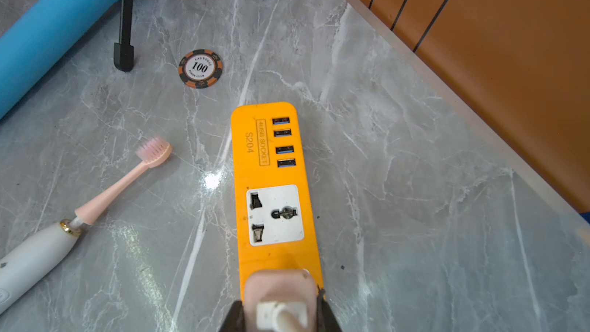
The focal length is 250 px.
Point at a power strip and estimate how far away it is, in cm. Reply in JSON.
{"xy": [277, 244], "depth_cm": 15.2}
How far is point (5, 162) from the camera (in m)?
0.197
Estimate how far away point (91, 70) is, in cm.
22.7
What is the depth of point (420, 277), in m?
0.175
